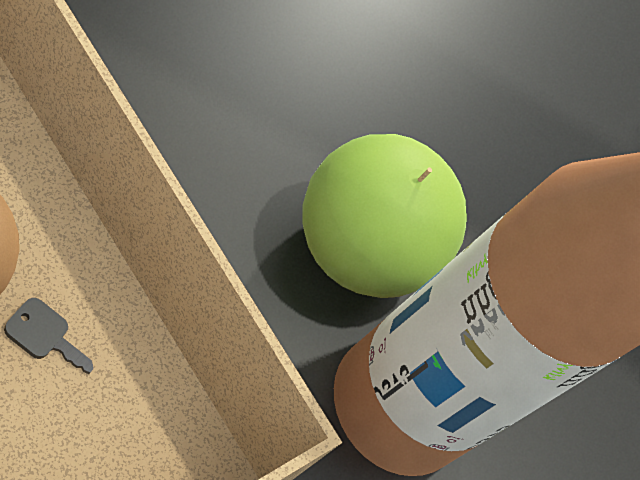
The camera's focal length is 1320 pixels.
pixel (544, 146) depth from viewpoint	0.800 metres
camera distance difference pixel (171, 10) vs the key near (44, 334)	0.124 metres
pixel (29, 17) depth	0.626 metres
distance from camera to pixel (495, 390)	0.565 metres
